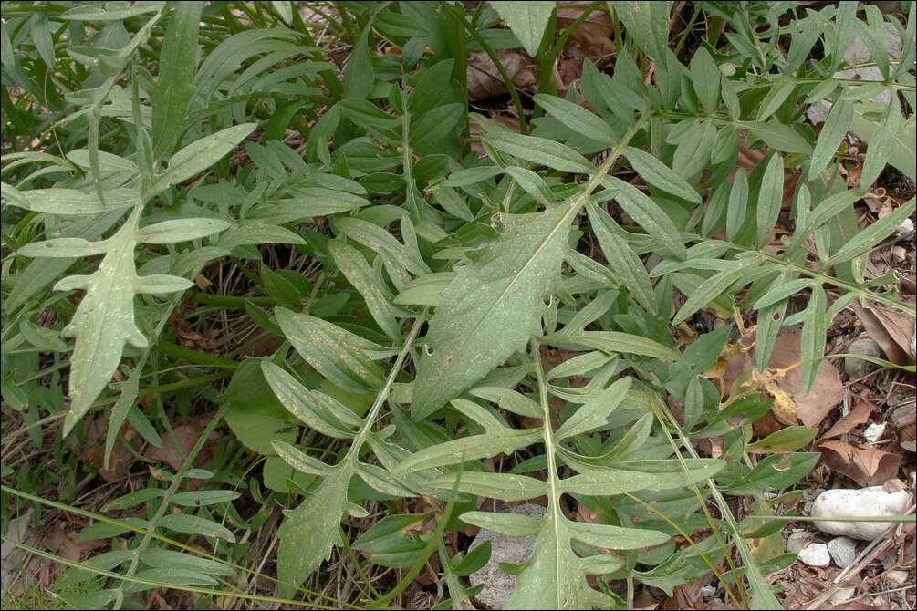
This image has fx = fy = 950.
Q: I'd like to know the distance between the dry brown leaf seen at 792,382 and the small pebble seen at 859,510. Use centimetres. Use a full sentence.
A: Going straight from the dry brown leaf seen at 792,382 to the small pebble seen at 859,510 covers 8.5 centimetres.
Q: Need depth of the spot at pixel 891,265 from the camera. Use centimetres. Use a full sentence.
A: Relative to the camera, the spot at pixel 891,265 sits at a depth of 58.3 centimetres.
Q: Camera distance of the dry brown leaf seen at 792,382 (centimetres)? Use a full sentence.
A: From the lens, the dry brown leaf seen at 792,382 is about 56.6 centimetres away.
